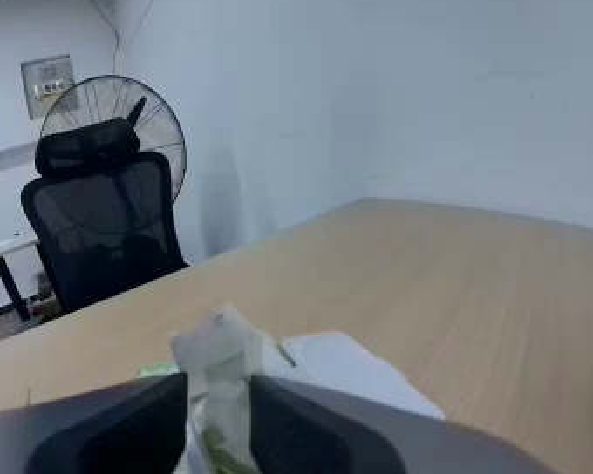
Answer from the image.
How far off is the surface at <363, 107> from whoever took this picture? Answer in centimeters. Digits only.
74.2
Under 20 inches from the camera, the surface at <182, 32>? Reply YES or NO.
NO
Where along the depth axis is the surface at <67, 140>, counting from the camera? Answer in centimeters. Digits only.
62.7
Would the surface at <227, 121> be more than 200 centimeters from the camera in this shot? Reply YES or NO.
NO
